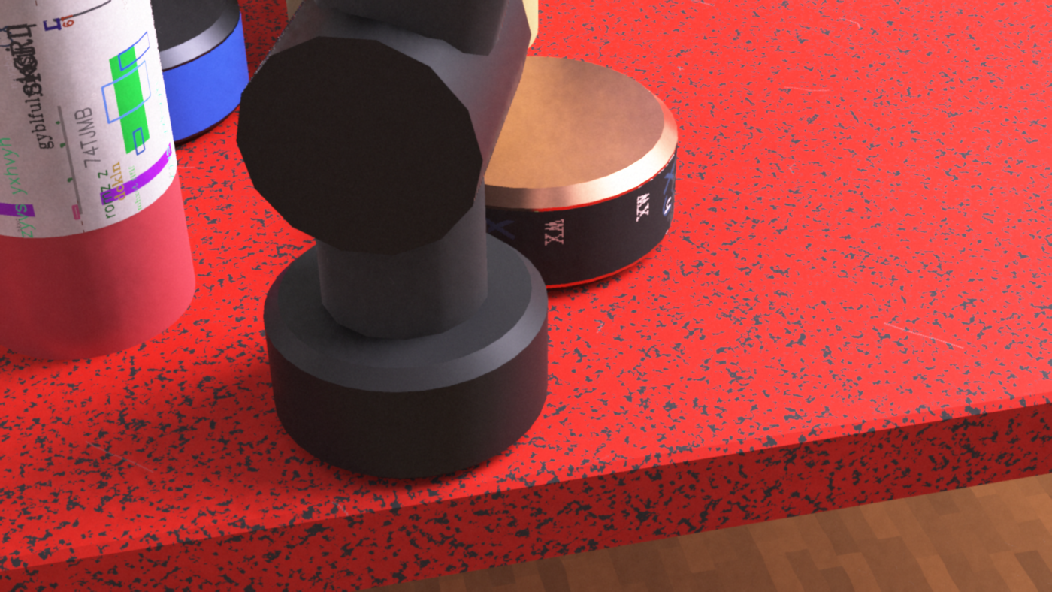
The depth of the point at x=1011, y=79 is five hundred fifty-three millimetres.
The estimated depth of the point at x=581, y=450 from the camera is three hundred ninety-nine millimetres.
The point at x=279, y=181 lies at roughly three hundred forty-seven millimetres from the camera.
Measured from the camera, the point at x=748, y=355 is four hundred twenty-nine millimetres away.
